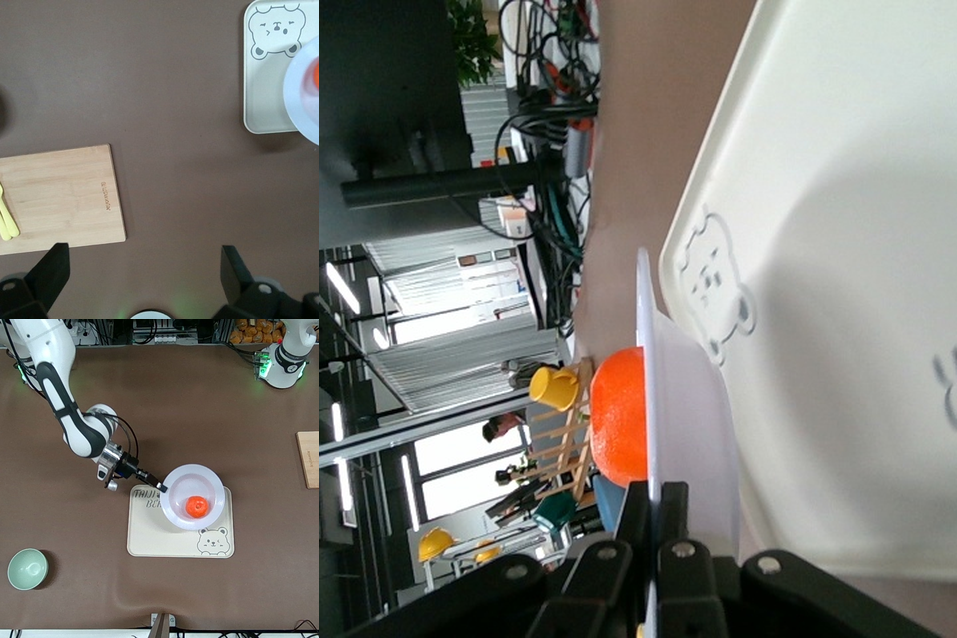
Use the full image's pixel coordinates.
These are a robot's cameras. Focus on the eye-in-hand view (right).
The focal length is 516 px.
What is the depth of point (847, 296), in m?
0.25
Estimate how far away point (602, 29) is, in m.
0.51
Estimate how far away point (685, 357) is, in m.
0.20
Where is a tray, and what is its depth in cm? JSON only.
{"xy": [902, 240], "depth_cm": 21.1}
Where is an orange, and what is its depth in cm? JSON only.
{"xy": [618, 413], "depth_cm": 21.4}
